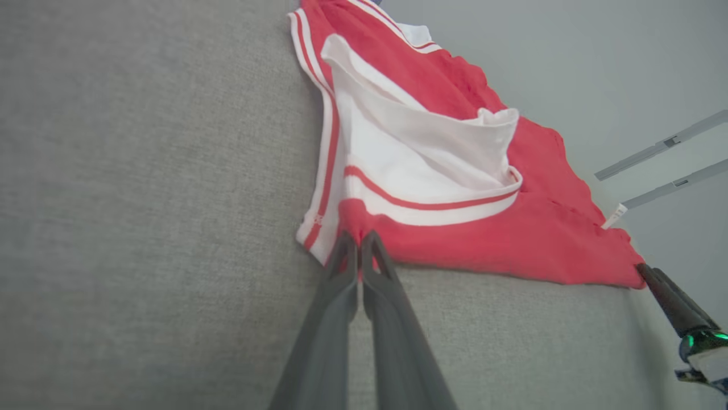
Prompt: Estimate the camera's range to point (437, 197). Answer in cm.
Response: Roughly 16.3 centimeters

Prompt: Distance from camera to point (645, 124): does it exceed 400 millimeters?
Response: Yes

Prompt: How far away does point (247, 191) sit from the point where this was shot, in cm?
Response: Roughly 11.6 centimeters

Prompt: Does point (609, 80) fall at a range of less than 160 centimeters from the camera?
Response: Yes

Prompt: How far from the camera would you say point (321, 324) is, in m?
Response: Roughly 0.063 meters

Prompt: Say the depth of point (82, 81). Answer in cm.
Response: Roughly 10.0 centimeters

